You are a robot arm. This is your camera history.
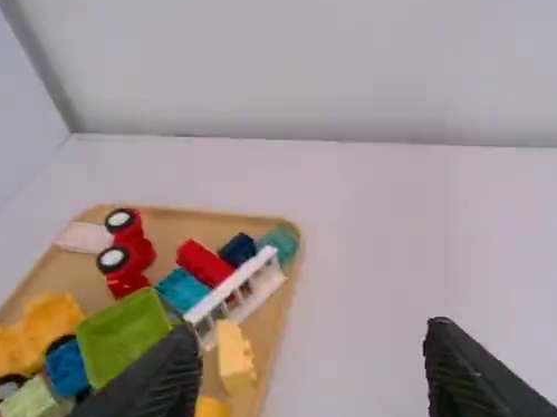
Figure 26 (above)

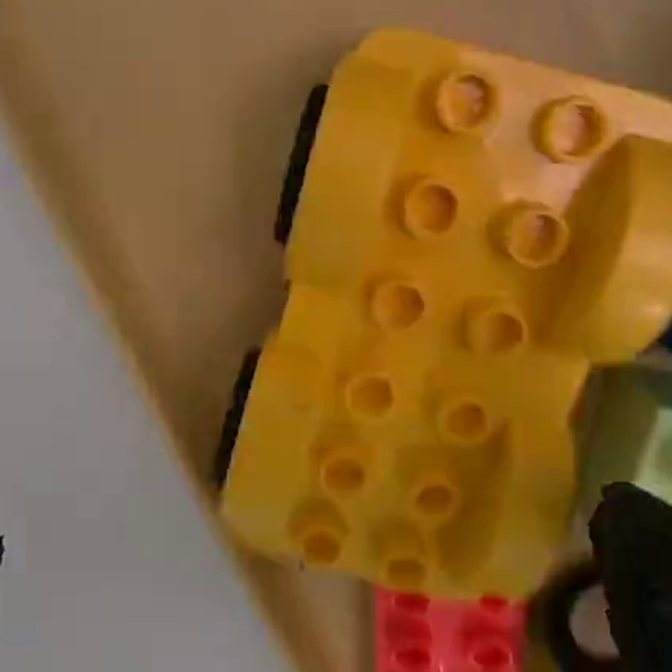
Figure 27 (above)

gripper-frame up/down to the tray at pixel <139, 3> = 0.071 m up
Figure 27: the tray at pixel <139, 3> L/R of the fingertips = Left
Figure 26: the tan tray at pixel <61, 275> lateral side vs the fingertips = Left
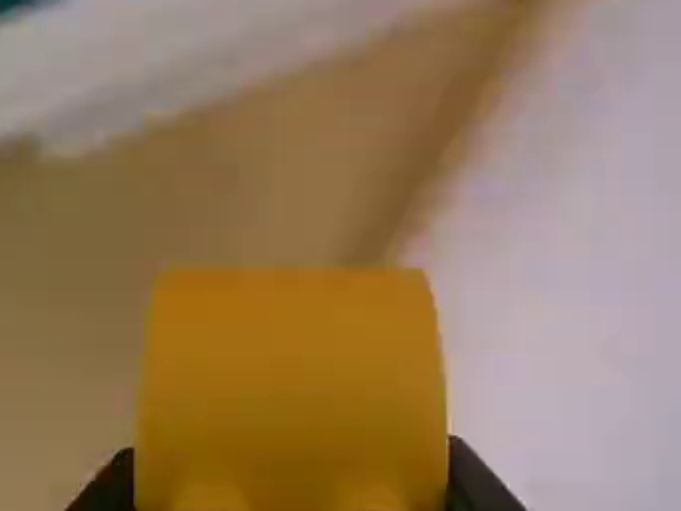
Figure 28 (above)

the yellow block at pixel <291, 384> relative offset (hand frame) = 0.000 m left, 0.020 m up, 0.005 m back
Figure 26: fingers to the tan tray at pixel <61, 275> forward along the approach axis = 0.285 m
